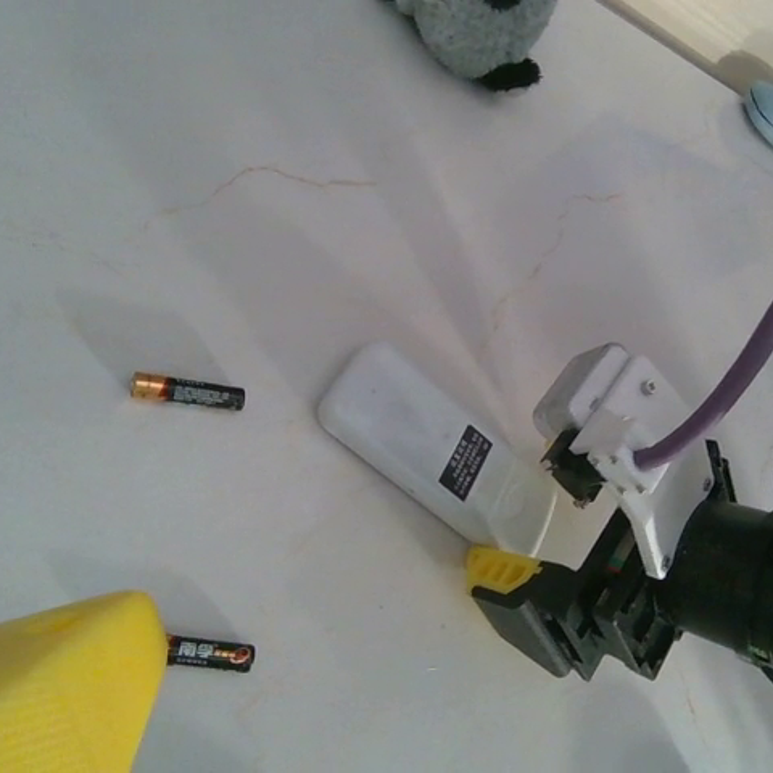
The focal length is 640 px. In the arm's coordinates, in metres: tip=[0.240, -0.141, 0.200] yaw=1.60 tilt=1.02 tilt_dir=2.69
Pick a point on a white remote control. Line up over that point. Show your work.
White remote control: at (411, 435)
Spot straight below the gripper: (182, 643)
Offset right in the picture ~ 0.086 m
Offset up in the picture ~ 0.092 m
Picture right, in the arm's axes = (cos(yaw), sin(yaw)) = (cos(1.60), sin(1.60)) = (-0.029, 1.000)
Picture up, in the arm's axes = (-sin(yaw), cos(yaw)) = (-1.000, -0.029)
Move = offset right * picture right + offset up * picture up = 0.086 * (-0.029, 1.000) + 0.092 * (-1.000, -0.029) = (-0.094, 0.083) m
Goal = tip + move = (0.240, -0.141) + (-0.094, 0.083) = (0.146, -0.058) m
Distance to move = sqrt((-0.094)**2 + 0.083**2) = 0.125 m
Lined up before moving (within 0.02 m)? 0.125 >= 0.02, so no
